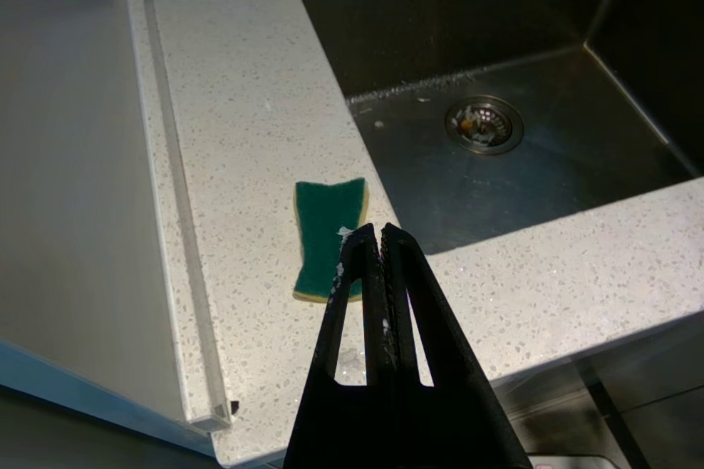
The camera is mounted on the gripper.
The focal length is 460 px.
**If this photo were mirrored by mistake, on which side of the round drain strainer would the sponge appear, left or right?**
right

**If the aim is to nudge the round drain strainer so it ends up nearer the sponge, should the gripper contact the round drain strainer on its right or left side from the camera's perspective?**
right

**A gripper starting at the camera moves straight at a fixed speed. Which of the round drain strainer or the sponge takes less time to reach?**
the sponge

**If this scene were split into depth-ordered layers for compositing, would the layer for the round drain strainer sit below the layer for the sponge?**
yes

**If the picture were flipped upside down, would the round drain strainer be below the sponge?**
yes

